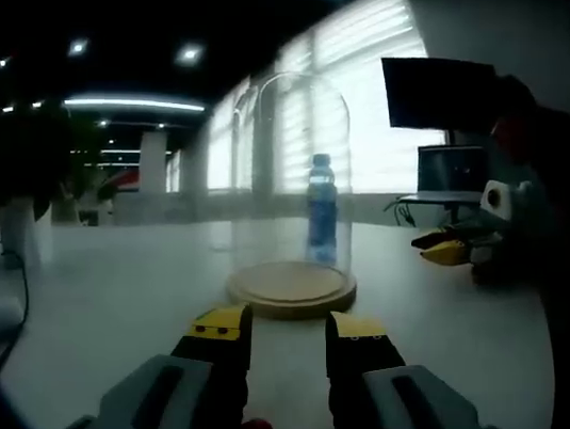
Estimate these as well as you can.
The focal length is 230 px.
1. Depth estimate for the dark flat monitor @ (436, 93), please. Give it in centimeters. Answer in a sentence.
The distance between the lens and the dark flat monitor @ (436, 93) is 74.5 cm.
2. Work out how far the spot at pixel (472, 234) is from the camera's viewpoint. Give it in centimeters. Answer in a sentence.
The spot at pixel (472, 234) is at a depth of 23.5 cm.
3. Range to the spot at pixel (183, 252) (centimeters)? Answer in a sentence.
The spot at pixel (183, 252) has a depth from the camera of 48.6 cm.
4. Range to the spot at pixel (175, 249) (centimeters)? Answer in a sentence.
The spot at pixel (175, 249) has a depth from the camera of 51.3 cm.
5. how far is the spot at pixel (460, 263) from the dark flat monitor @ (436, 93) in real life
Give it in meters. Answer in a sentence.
From the dark flat monitor @ (436, 93) to the spot at pixel (460, 263) it is 0.937 m.
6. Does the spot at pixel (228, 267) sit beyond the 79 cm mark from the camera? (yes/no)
no
